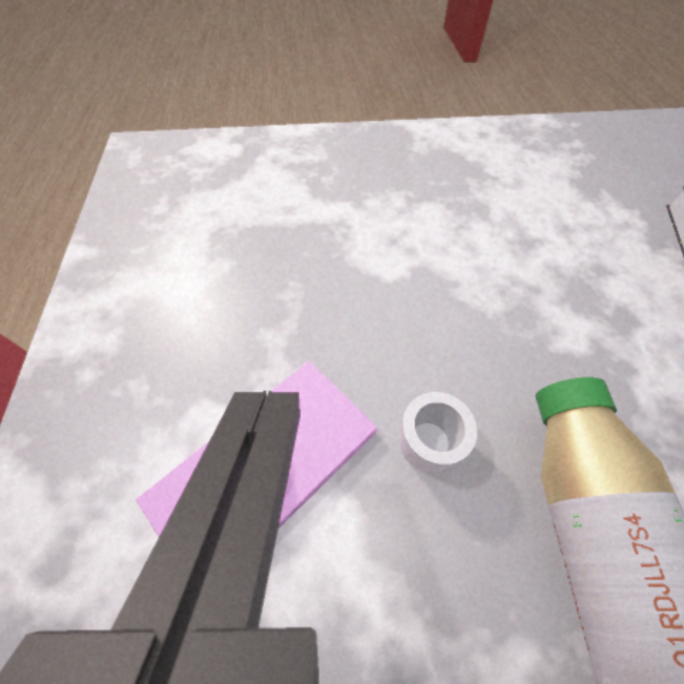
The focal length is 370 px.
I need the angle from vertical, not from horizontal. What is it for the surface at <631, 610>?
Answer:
46°
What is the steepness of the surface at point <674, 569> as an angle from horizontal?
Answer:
3°
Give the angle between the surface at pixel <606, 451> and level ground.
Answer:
29°
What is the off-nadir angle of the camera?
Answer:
31°
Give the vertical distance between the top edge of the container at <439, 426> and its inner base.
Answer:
2.4 cm
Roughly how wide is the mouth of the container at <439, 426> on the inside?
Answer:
2.2 cm
